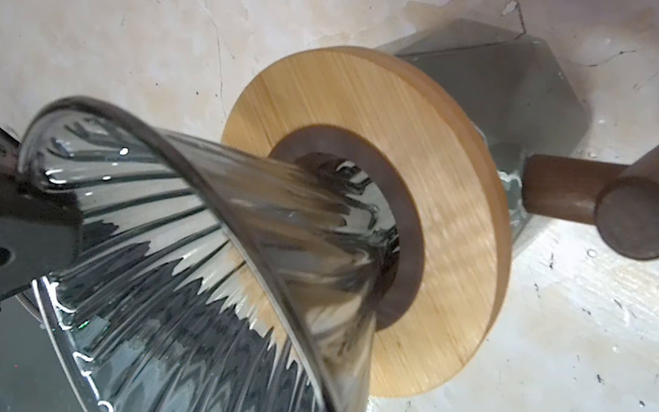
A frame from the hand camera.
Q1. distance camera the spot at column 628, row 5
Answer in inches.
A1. Maybe 7.3 inches.

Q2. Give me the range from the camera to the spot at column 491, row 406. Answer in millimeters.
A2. Looks like 277 millimeters.

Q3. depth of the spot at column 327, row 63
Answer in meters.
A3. Looks like 0.144 meters.

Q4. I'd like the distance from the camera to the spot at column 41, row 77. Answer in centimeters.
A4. 44.9 centimeters or so.

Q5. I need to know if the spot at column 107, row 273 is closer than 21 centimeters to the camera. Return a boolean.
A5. True

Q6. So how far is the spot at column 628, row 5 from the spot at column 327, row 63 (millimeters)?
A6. Around 122 millimeters.

